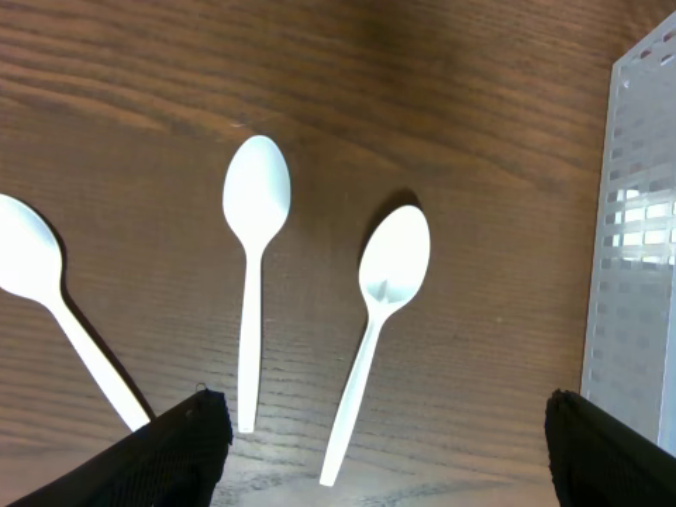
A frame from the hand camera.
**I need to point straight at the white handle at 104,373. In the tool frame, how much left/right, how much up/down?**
15.2 centimetres left; 9.7 centimetres down.

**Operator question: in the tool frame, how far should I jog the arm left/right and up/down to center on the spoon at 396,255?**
0.9 centimetres right; 4.5 centimetres down.

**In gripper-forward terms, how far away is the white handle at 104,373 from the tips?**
12.5 centimetres.

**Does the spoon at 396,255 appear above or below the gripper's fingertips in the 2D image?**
Above.

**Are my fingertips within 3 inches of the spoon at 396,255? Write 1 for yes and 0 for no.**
0

